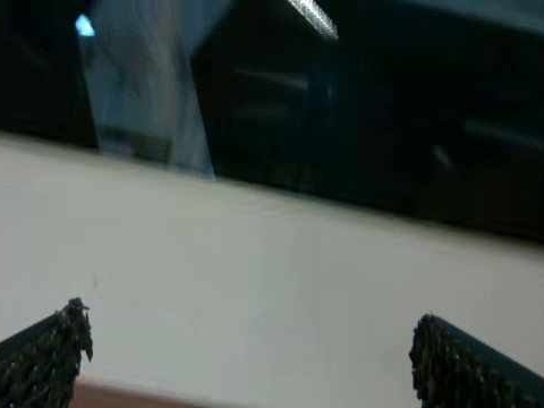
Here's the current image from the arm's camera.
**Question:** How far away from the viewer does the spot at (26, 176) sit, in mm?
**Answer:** 584

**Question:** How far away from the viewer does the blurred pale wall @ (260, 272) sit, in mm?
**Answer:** 624

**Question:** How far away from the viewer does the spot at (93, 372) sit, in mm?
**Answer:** 583

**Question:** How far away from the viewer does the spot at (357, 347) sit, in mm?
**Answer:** 636

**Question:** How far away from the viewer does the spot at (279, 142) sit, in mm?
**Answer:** 685

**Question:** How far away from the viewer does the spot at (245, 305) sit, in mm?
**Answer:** 616

